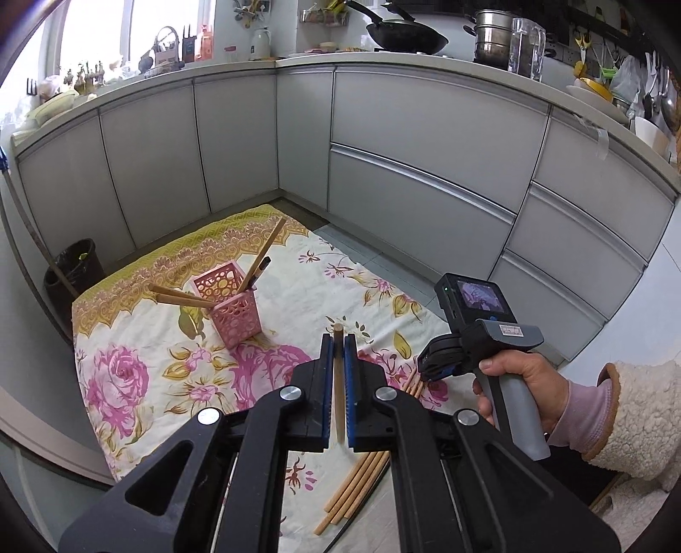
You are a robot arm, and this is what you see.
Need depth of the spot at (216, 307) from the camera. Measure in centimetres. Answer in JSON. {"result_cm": 30.7}
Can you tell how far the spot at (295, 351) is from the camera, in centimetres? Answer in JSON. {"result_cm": 38.4}
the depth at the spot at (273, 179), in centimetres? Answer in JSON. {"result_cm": 129.5}
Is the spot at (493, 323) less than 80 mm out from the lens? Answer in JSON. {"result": false}
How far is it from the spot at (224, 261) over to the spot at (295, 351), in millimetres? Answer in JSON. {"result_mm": 267}
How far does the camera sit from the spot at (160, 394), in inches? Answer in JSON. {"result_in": 11.5}
